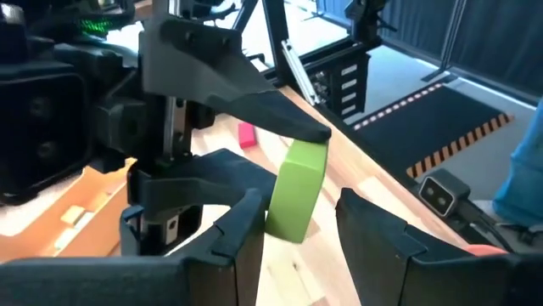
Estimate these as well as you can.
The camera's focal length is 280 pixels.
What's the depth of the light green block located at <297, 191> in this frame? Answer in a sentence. From the viewpoint of this photo, the light green block located at <297, 191> is 9.1 cm away.
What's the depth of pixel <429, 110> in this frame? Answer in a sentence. From the viewpoint of this photo, pixel <429, 110> is 172.2 cm away.
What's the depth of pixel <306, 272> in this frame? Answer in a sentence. From the viewpoint of this photo, pixel <306, 272> is 34.4 cm away.
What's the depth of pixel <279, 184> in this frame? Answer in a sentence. From the viewpoint of this photo, pixel <279, 184> is 9.1 cm away.
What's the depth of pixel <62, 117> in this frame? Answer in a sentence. From the viewpoint of this photo, pixel <62, 117> is 11.3 cm away.
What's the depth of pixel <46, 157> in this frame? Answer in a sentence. From the viewpoint of this photo, pixel <46, 157> is 11.1 cm away.
